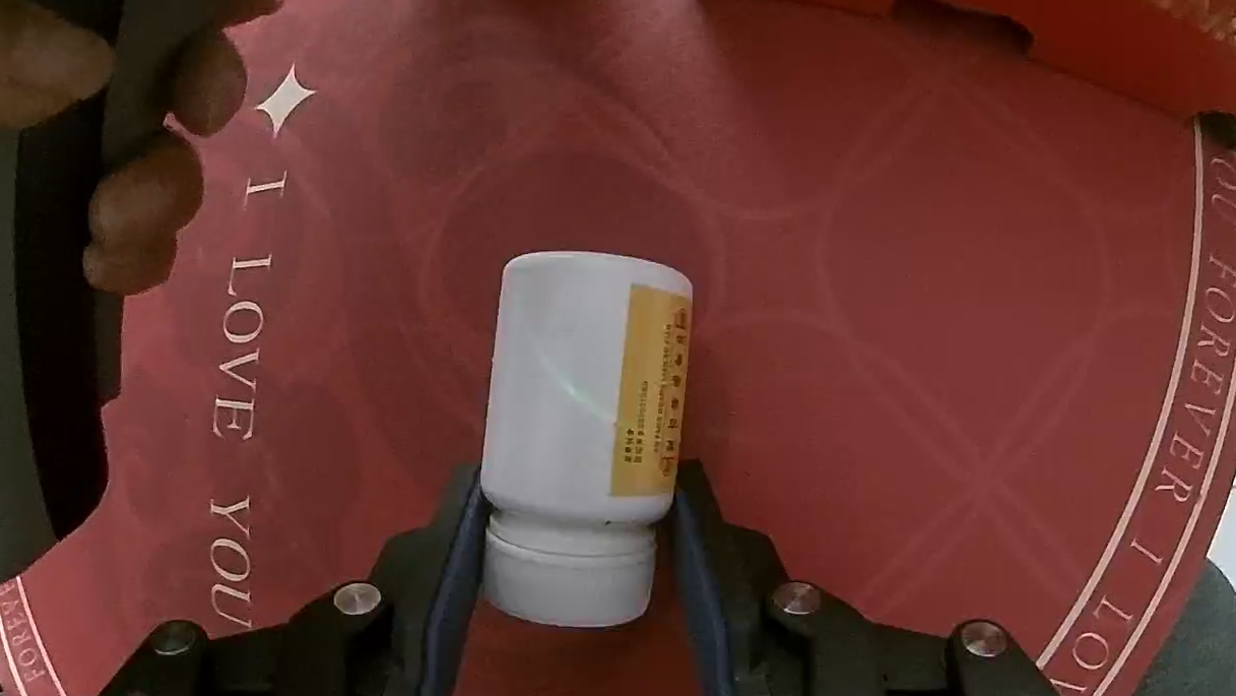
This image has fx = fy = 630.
Measured from the camera, the pill bottle is 94 mm away.
The width of the pill bottle is 32 mm.
